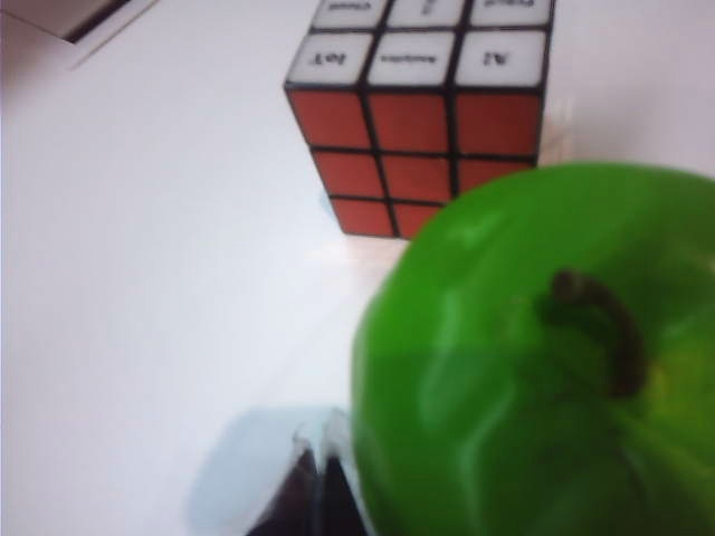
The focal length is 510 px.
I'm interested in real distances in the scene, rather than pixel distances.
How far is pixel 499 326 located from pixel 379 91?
2.65 inches

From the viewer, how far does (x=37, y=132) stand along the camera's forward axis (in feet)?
0.723

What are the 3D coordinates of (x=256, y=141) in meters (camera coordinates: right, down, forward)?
(-0.042, -0.049, 0.192)

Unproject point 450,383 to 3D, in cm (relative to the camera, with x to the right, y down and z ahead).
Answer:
(2.1, 2.9, 12.9)

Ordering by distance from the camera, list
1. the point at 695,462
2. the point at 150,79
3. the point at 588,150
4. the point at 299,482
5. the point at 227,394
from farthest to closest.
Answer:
the point at 150,79 → the point at 588,150 → the point at 227,394 → the point at 695,462 → the point at 299,482

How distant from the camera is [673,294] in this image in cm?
13.0

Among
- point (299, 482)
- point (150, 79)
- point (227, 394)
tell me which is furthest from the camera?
point (150, 79)

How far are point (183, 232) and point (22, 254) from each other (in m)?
0.062

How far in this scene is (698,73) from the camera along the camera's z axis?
0.169 metres

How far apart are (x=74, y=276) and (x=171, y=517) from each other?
0.300 ft

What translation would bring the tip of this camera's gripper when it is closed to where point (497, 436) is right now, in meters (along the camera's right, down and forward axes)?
(0.041, 0.002, 0.027)

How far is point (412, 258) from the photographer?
0.487ft

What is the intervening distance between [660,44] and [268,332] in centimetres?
16.7

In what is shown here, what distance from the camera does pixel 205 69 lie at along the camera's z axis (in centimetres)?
22.1

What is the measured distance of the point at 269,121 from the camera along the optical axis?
7.74 inches

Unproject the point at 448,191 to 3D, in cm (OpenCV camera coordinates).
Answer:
(2.1, -2.0, 13.1)

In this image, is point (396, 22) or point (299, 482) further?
point (396, 22)

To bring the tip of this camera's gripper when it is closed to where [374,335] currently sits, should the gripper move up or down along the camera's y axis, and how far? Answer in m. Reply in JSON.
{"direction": "up", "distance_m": 0.020}

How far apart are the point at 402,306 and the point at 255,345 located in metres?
0.044

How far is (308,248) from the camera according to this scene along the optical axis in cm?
16.2

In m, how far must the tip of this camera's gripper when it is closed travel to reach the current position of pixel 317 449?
0.035

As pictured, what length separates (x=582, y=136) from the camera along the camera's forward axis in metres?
0.165

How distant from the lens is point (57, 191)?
0.198m

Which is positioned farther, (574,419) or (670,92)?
(670,92)

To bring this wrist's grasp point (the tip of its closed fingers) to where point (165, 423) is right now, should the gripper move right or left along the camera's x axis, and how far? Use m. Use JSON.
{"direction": "left", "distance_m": 0.046}

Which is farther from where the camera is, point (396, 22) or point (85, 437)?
point (85, 437)

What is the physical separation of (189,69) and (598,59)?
0.544 feet
